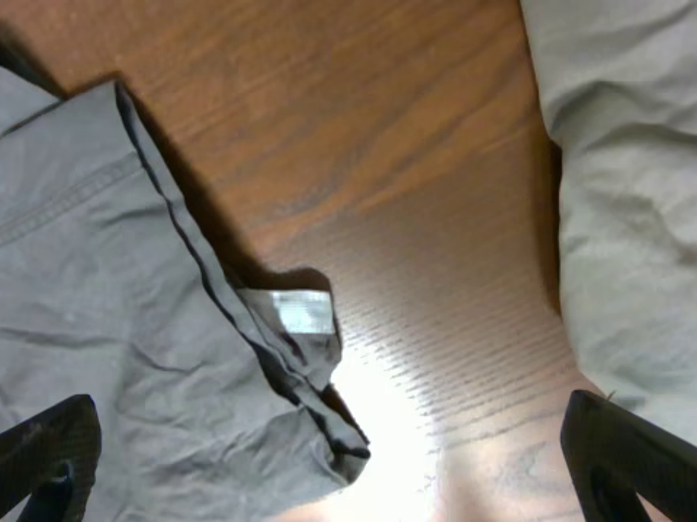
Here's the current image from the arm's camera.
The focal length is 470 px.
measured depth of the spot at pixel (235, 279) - 27.4 centimetres.
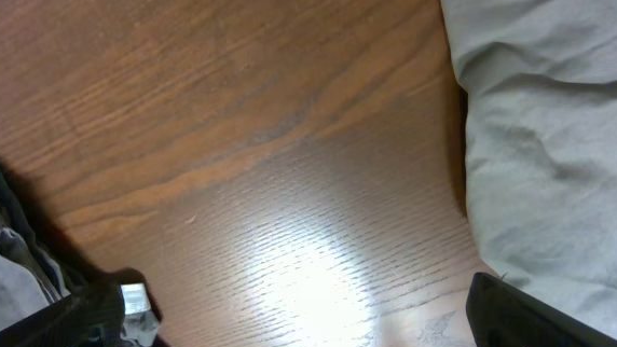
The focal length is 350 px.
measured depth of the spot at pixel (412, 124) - 25.8 centimetres.
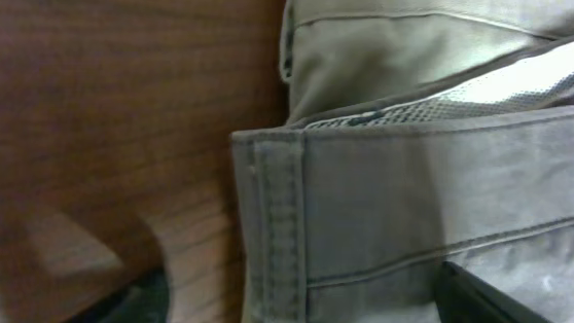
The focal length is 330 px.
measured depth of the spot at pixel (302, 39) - 9.8 centimetres.
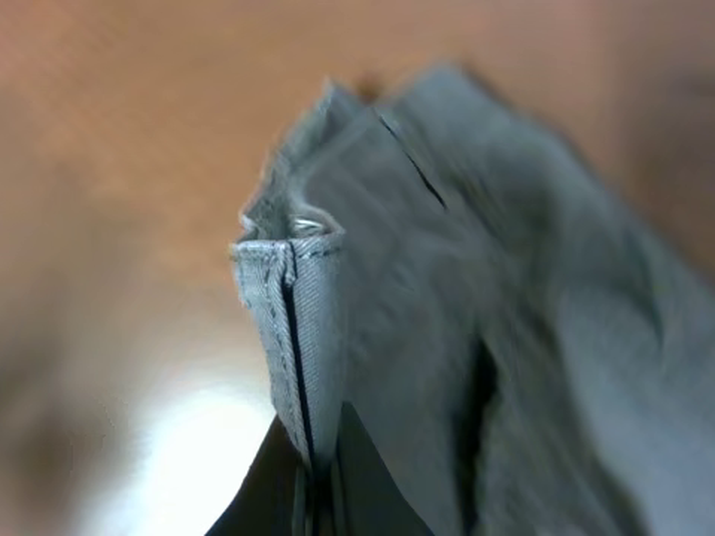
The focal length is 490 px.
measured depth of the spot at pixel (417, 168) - 27.6 centimetres.
